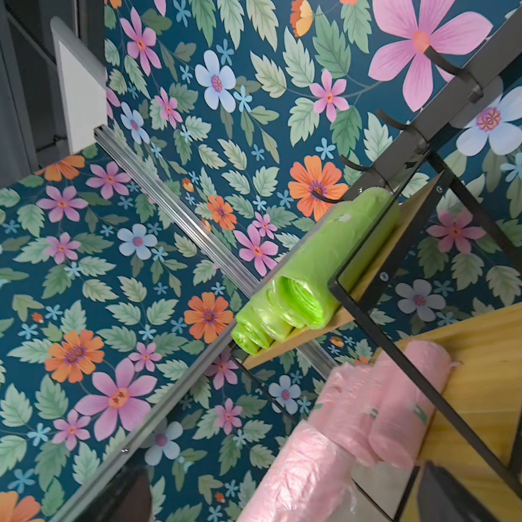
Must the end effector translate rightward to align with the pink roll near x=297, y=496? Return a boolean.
true
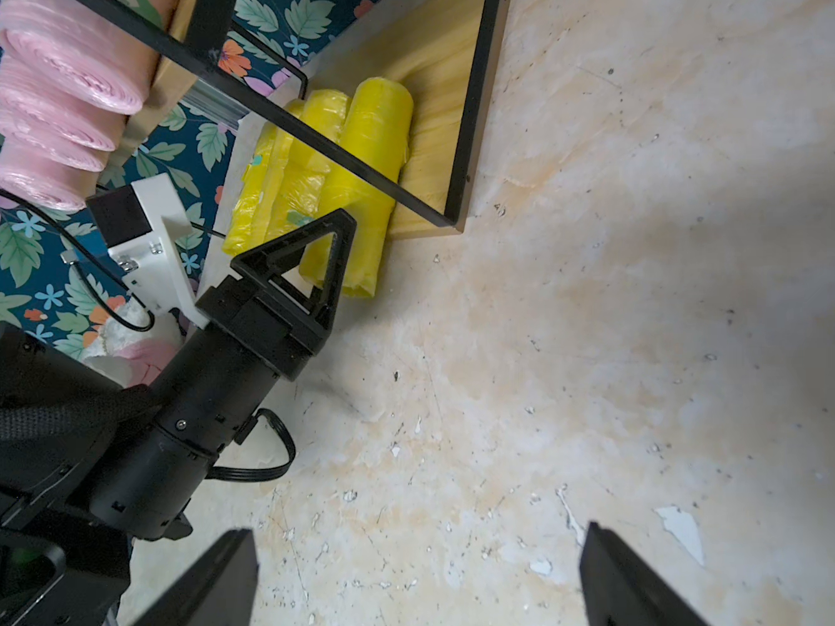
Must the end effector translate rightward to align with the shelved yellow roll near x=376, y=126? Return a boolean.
false
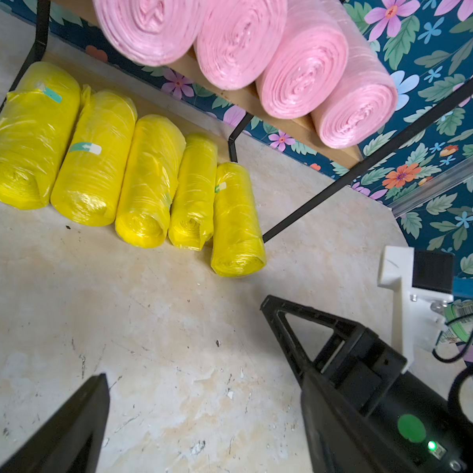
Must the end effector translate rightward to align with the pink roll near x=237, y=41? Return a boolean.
true
